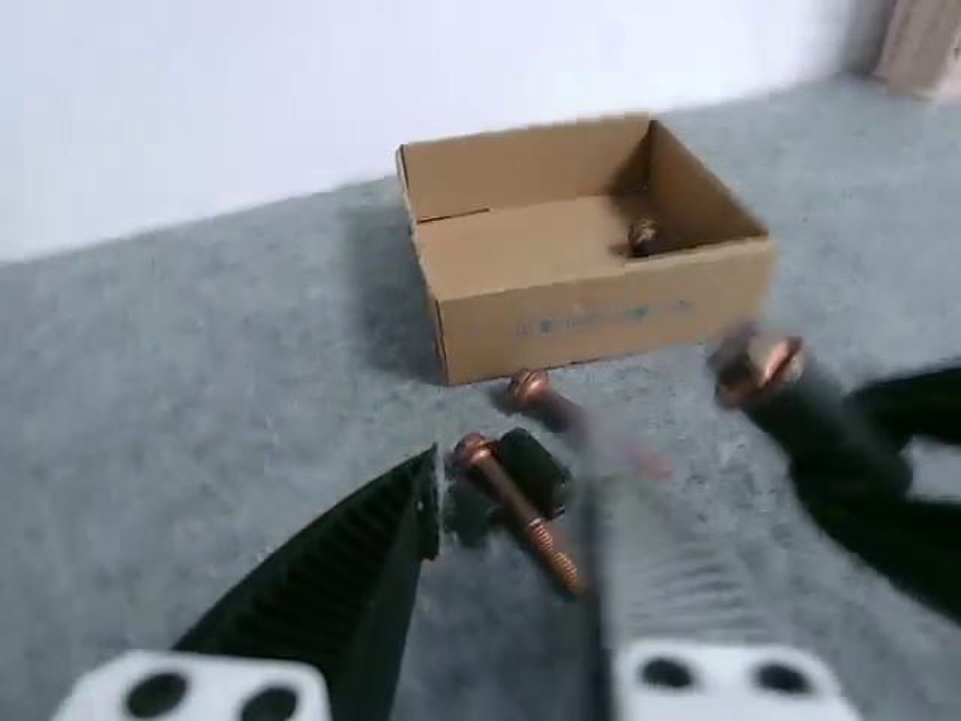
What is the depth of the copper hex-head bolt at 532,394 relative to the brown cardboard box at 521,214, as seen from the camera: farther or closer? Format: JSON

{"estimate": "closer"}

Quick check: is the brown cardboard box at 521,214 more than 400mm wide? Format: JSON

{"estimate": false}

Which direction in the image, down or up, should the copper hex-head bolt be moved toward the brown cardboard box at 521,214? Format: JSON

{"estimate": "up"}

